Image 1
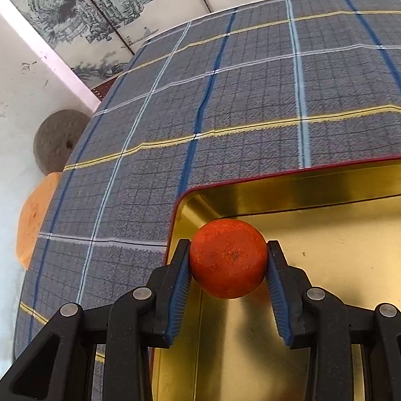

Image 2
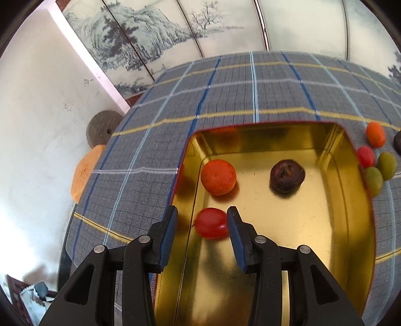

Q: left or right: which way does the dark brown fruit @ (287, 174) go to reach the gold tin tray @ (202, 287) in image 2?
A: left
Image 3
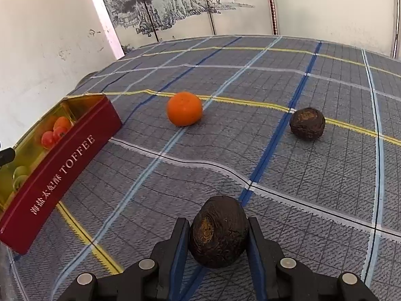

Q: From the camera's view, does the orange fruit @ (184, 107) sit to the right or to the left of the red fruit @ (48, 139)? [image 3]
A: right
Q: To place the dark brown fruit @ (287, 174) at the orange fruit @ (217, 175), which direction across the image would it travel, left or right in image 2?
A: left
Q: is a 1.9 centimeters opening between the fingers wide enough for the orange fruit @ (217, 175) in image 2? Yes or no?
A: no
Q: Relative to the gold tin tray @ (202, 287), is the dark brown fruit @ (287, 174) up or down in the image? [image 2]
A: up
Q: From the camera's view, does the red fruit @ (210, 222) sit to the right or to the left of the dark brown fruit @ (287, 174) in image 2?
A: left
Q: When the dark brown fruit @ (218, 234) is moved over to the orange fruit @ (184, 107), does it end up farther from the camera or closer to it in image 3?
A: farther
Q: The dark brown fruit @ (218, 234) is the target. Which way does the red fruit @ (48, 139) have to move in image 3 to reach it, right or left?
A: right
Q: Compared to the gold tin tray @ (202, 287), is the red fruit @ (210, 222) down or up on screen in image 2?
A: up
